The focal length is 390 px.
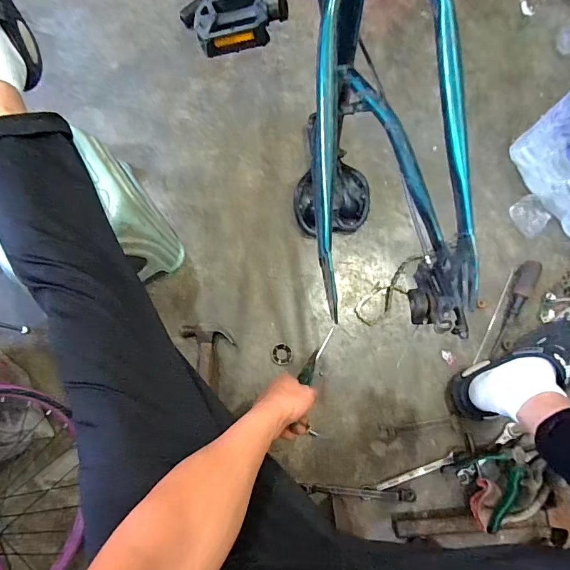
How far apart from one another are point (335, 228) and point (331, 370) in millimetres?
284

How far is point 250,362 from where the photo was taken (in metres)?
0.756

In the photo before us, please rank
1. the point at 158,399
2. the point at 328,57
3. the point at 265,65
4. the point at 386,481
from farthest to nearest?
1. the point at 265,65
2. the point at 386,481
3. the point at 158,399
4. the point at 328,57

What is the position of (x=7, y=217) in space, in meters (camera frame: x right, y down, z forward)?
(-0.365, -0.089, 0.489)

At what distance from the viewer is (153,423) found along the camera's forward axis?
0.431 m

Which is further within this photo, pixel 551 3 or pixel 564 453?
pixel 551 3

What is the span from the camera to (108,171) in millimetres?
615

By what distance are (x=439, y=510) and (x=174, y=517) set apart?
61.6 centimetres

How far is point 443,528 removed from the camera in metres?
0.694

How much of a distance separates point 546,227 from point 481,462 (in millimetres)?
483

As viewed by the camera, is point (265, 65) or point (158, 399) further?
point (265, 65)

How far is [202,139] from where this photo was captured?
878mm

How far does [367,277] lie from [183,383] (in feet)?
1.536

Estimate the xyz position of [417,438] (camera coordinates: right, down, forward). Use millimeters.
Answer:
(249, 295, 748)

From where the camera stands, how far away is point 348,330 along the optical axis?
2.575 feet

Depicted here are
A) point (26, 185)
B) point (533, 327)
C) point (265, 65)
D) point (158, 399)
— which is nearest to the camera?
point (158, 399)

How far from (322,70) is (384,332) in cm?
53.4

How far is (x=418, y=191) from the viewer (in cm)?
47.2

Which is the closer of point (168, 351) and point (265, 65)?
point (168, 351)

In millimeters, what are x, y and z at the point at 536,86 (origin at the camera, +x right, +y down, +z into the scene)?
(518, -407, 923)

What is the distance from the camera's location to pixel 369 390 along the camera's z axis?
2.501ft

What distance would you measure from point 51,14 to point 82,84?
0.206 metres

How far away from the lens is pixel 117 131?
85.6cm
